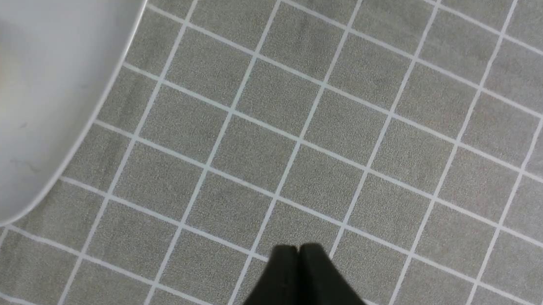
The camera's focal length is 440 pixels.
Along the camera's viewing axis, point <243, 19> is 29 centimeters out.
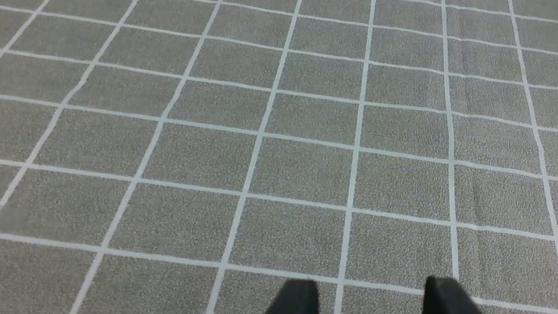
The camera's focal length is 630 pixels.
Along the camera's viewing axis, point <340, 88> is 34 centimeters out.
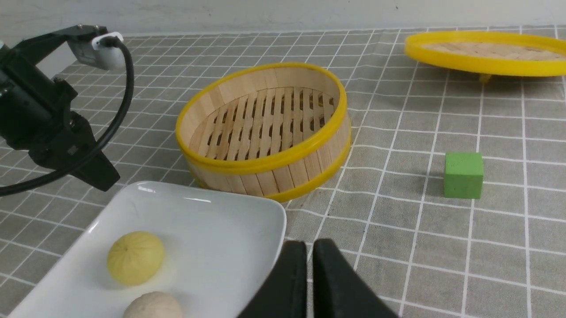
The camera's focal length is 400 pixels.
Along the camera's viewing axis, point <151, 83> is 79 centimeters out.
